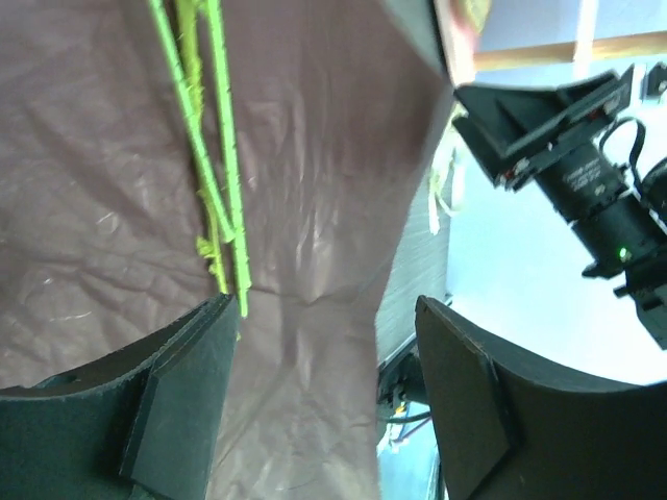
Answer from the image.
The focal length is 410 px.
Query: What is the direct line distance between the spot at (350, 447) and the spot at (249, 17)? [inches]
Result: 16.3 inches
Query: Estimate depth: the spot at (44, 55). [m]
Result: 0.153 meters
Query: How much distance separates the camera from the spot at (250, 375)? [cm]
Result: 28.4 centimeters
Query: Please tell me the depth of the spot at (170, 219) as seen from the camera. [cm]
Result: 21.1 centimeters
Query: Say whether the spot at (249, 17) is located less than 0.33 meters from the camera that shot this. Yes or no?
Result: Yes
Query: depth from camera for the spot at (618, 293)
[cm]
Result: 36.8 centimeters
